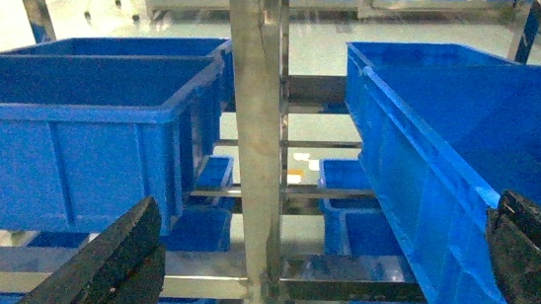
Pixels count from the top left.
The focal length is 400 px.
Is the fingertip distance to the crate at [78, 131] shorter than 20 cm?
No
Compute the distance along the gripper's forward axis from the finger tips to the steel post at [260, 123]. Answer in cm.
22.2 cm
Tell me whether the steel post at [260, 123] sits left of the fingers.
Yes
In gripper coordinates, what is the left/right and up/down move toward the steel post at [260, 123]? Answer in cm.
Left: 3.6 cm, then down: 10.9 cm
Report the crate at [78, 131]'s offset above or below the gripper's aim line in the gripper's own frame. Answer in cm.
Down: 17.1 cm
